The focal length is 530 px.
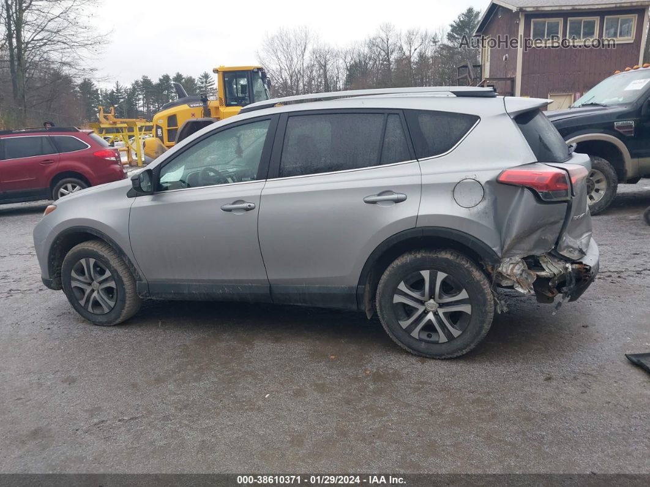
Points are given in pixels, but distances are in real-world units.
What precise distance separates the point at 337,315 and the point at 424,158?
68.5 inches

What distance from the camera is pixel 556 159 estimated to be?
3.71m

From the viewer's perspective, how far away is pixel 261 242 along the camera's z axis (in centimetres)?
398

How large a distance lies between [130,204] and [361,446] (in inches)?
110

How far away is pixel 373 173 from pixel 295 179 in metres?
0.60

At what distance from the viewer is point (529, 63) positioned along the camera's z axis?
2681cm

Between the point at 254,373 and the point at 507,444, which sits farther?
the point at 254,373

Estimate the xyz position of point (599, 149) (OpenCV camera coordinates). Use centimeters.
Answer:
(418, -143, 805)

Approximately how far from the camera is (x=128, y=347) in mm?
4234

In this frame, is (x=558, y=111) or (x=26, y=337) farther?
(x=558, y=111)

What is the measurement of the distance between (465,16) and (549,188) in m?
66.8

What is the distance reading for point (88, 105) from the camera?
211 feet

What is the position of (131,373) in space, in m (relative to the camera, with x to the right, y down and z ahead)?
(-1.38, 0.93, 3.77)

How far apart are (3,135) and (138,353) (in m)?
9.65

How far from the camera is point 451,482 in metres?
2.53

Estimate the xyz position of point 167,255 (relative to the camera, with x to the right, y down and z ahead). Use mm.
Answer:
(-1282, 95, 4301)

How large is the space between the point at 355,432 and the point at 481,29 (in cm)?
3438

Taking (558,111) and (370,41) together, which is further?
(370,41)

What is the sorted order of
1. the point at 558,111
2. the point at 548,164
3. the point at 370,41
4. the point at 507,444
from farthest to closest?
the point at 370,41
the point at 558,111
the point at 548,164
the point at 507,444

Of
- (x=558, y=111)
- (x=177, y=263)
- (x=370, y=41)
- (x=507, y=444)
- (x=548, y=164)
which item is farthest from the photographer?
(x=370, y=41)

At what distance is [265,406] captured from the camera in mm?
3258

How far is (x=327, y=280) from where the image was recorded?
3914 millimetres

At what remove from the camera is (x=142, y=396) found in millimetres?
3443
